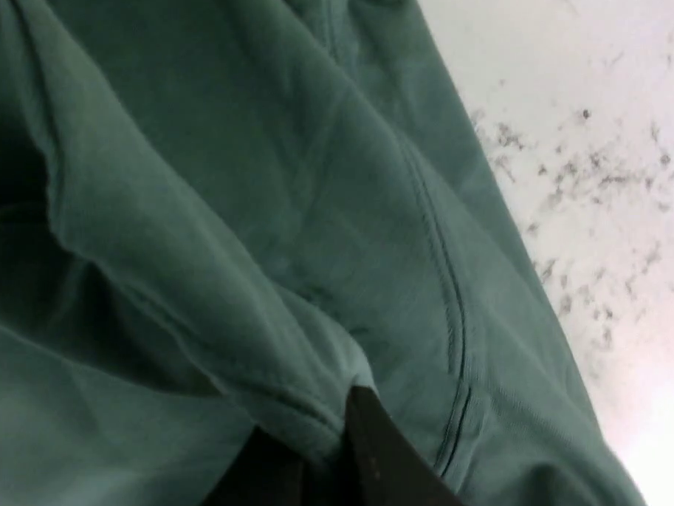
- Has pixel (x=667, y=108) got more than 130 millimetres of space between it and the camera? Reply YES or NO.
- YES
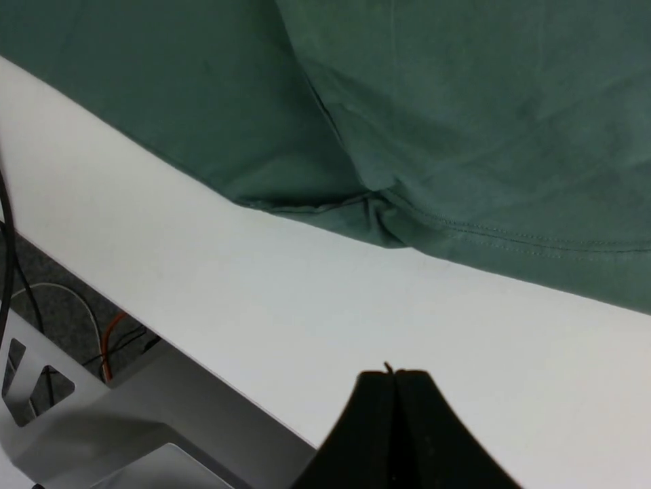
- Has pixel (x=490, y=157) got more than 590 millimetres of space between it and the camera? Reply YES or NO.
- NO
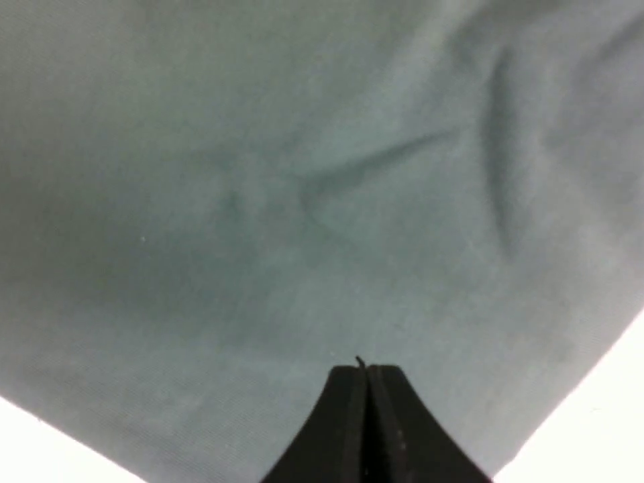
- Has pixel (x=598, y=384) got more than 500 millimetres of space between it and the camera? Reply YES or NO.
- NO
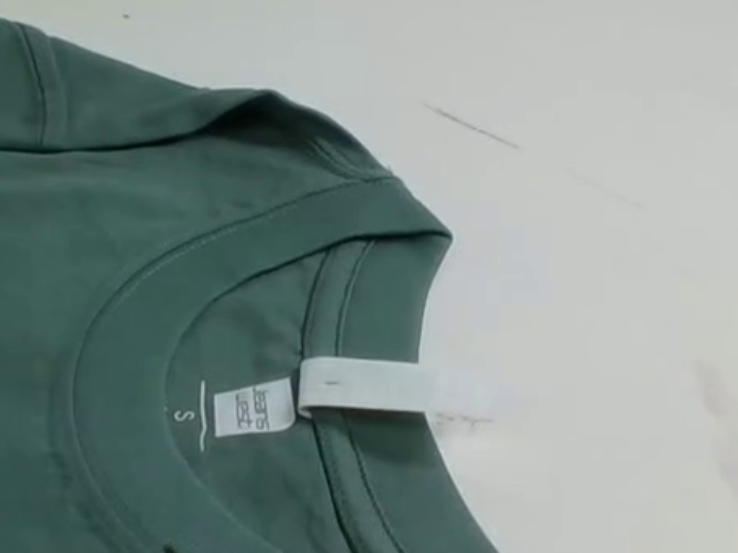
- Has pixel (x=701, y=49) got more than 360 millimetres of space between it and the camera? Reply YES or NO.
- YES
